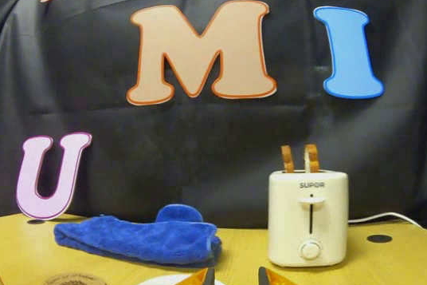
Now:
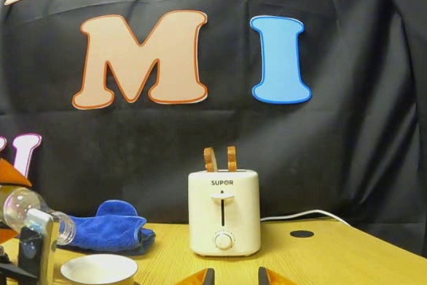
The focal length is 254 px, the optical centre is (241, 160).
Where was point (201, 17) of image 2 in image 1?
[262, 7]
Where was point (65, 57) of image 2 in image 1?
[116, 50]
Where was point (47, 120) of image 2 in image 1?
[98, 118]
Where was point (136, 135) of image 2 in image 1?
[199, 133]
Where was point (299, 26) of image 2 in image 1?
[363, 18]
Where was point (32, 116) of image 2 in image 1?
[81, 115]
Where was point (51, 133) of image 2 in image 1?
[103, 132]
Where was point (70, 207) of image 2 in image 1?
[125, 212]
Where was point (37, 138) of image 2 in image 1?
[87, 137]
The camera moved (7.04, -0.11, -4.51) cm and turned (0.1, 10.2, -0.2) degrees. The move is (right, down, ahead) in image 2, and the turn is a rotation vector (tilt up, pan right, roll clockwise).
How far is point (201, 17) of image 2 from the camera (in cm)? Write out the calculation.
In image 1: (262, 7)
Lens distortion: too large to triangulate
Estimated depth ≈ 64.3 cm
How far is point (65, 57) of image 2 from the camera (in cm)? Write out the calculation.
In image 1: (116, 50)
Lens distortion: too large to triangulate
Estimated depth ≈ 59.0 cm
